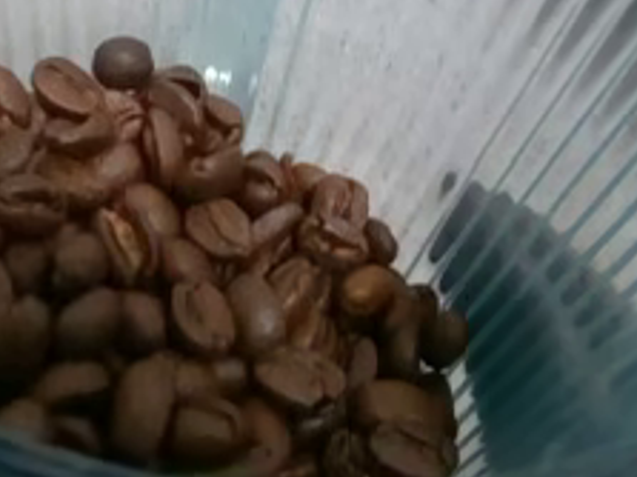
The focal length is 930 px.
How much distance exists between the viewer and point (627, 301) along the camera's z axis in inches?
4.10

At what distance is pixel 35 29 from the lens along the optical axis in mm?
131

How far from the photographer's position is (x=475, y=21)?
128 mm

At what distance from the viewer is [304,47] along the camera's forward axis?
143 millimetres

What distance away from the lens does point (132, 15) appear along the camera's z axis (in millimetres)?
138

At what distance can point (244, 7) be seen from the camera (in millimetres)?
140
